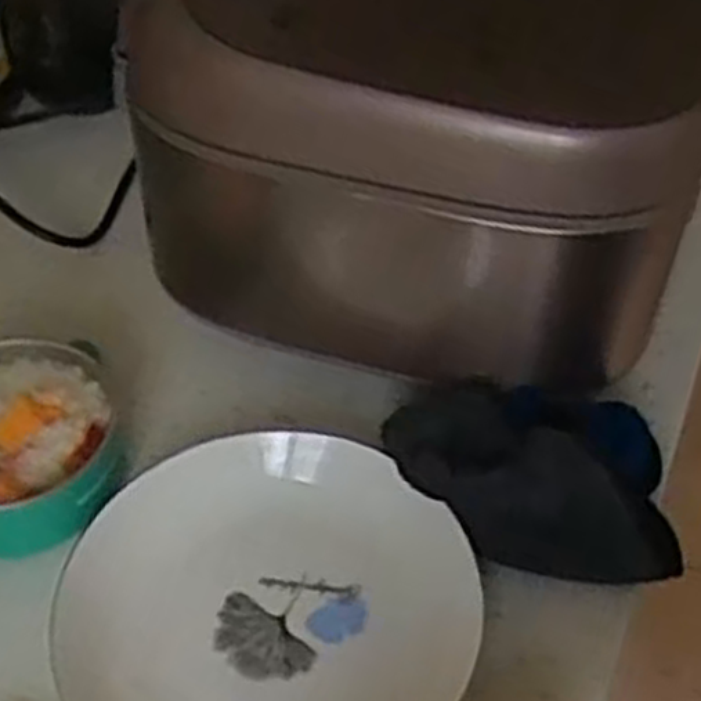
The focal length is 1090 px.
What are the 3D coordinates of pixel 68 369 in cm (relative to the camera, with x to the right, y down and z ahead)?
(-15.5, 1.0, 61.2)

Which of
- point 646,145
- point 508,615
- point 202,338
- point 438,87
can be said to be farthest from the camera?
point 438,87

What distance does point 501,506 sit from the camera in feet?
1.77

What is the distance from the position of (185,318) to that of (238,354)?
0.129ft

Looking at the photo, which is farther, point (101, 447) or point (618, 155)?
point (101, 447)

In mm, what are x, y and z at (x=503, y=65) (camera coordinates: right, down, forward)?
(104, -193, 732)

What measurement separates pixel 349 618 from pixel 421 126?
9.56 inches

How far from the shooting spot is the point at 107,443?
0.59 meters

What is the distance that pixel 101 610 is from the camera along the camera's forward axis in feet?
1.78

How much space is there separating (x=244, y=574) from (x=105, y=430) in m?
0.11

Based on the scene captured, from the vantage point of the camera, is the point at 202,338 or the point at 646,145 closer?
the point at 646,145

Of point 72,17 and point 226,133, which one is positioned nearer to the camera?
point 226,133

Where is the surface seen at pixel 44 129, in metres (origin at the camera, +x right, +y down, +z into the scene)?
(-0.228, -0.166, 0.826)

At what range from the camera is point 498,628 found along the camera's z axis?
1.817 ft

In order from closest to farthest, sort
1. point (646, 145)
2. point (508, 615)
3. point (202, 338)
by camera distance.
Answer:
point (646, 145), point (508, 615), point (202, 338)

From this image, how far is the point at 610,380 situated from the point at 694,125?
18.1 cm

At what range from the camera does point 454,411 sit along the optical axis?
0.58m

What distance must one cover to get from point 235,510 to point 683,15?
41.5 cm

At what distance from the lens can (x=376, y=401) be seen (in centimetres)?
62.5

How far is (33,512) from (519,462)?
24.7cm

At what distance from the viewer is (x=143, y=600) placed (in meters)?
0.55

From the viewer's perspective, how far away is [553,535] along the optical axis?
1.795ft

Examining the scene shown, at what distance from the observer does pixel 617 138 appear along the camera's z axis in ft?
1.59
